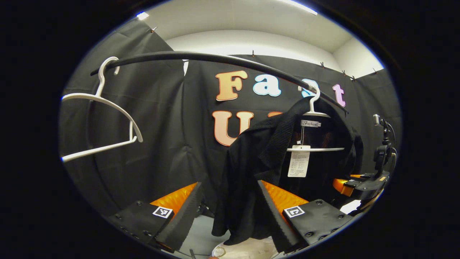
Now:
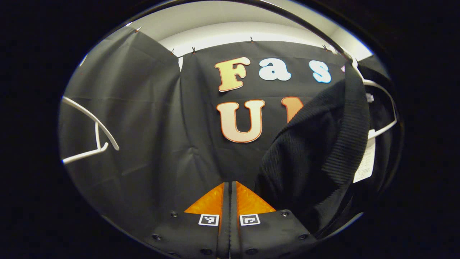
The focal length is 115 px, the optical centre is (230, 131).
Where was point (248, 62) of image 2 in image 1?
[245, 75]
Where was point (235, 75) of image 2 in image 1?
[232, 87]
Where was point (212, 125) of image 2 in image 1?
[206, 128]
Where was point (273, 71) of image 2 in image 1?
[266, 87]
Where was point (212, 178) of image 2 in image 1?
[201, 175]
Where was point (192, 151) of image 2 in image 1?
[186, 149]
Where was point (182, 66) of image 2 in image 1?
[186, 71]
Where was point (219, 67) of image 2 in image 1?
[219, 77]
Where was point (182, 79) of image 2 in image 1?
[185, 83]
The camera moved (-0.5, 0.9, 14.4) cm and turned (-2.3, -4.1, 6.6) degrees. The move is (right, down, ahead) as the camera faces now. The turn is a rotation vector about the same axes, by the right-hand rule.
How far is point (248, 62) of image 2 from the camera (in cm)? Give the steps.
Same point in image 1: (245, 75)
Lens distortion: too large to triangulate
Depth by eye ≈ 81.5 cm
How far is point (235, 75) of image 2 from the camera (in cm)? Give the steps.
Same point in image 1: (232, 87)
Lens distortion: too large to triangulate
Depth by eye ≈ 84.5 cm
